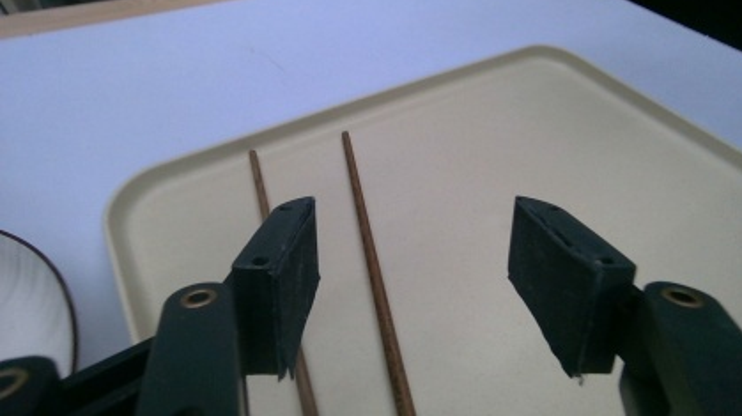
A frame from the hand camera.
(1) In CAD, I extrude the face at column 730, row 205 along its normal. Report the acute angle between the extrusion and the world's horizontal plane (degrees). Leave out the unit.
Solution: 90
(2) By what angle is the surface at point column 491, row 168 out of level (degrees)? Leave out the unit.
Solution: 1
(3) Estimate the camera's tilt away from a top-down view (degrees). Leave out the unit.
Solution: 39
